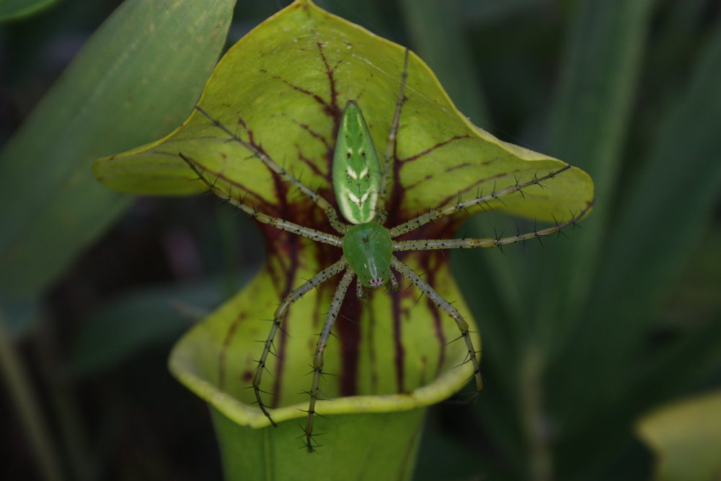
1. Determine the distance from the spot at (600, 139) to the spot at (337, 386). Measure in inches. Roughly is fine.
2
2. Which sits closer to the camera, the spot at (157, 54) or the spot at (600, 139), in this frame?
spot at (157, 54)
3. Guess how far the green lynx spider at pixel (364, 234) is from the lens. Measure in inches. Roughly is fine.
4
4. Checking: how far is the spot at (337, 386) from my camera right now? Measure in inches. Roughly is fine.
4
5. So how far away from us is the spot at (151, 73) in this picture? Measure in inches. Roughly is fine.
4
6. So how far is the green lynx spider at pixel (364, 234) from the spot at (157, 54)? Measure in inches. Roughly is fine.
1
